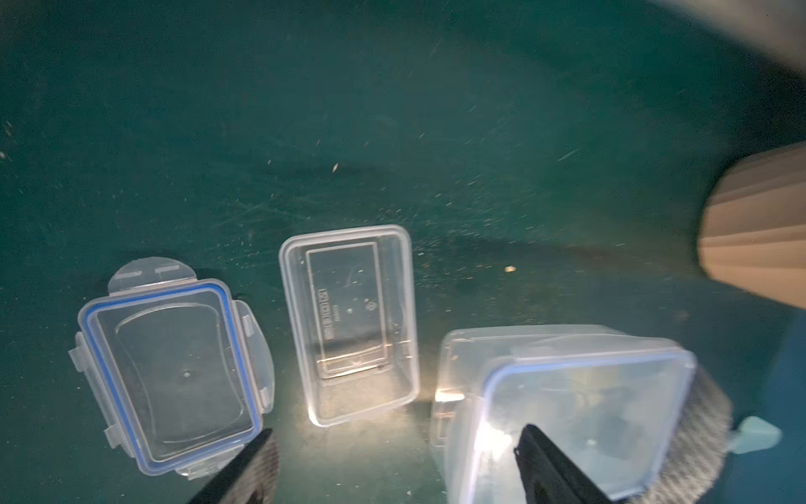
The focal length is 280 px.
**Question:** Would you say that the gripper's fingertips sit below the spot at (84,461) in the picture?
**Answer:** no

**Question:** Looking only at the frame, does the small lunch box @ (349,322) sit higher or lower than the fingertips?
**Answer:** higher

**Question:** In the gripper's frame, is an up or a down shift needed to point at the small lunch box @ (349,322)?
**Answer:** down

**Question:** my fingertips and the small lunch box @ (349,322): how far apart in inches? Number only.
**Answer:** 5.9

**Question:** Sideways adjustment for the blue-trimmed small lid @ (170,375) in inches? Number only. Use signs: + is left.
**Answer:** +6.7

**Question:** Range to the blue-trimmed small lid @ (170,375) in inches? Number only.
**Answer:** 8.2

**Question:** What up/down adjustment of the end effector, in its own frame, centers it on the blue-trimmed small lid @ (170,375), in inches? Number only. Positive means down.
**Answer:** +2.7

